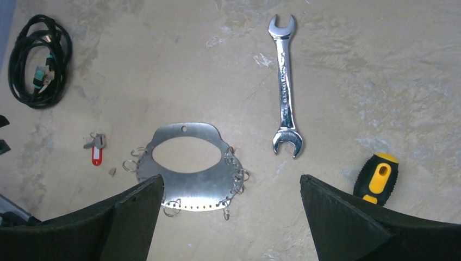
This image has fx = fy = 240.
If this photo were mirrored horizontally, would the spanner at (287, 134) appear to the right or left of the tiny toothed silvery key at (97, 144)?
Left.
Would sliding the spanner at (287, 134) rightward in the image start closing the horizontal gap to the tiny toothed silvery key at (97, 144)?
No.
